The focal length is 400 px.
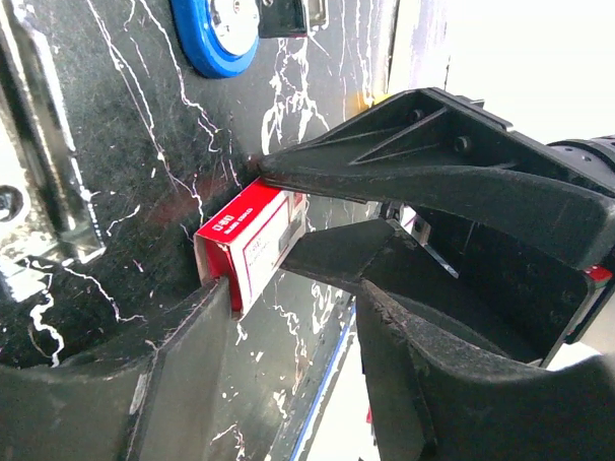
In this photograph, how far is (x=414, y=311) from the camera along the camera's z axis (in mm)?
164

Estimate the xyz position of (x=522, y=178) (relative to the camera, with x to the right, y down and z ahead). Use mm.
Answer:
(65, -16, 122)

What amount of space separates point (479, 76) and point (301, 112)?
1.970ft

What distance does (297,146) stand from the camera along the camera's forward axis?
0.17 m

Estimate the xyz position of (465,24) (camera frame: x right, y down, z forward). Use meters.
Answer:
(0.247, -0.322, 0.631)

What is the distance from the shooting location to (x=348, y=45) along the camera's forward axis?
0.810ft

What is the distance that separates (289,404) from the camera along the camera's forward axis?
0.30m

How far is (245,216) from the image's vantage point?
14.6 centimetres

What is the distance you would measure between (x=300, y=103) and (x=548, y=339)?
15.0 cm

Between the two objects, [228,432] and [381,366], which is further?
[228,432]

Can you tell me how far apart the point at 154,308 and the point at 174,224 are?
2.9 cm

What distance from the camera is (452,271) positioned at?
19.5cm

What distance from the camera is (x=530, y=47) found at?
622 mm

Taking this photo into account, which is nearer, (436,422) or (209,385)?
(436,422)

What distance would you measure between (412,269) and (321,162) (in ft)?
0.22

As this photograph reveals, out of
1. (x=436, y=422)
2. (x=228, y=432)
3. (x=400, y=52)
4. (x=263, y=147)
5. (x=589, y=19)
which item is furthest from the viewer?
(x=589, y=19)

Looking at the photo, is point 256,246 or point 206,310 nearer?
point 206,310

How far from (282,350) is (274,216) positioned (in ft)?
0.42

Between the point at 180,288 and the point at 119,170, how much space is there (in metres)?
0.05

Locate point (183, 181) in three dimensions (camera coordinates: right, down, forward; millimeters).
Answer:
(-42, -16, 132)

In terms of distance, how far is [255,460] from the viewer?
0.843ft

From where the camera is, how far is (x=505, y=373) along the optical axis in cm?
6.3

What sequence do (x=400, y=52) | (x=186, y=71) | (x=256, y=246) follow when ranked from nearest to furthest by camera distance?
(x=186, y=71) → (x=256, y=246) → (x=400, y=52)
